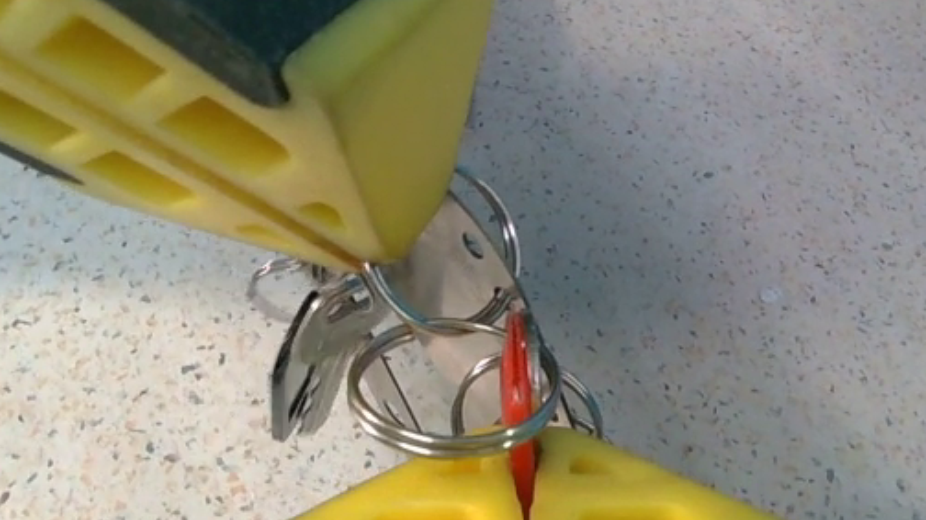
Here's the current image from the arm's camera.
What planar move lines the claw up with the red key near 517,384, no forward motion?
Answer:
0.2 cm to the left, then 1.5 cm up
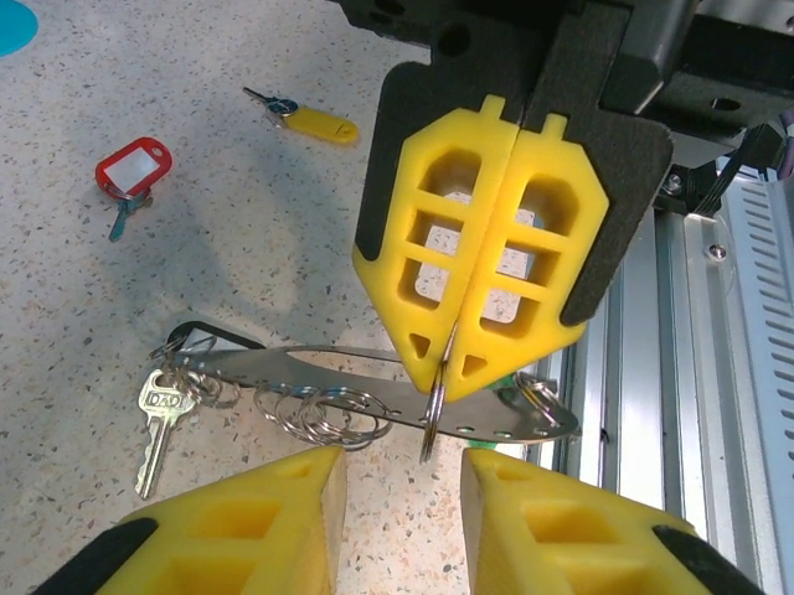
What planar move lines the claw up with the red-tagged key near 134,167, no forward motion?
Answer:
14.4 cm to the left, then 1.8 cm up
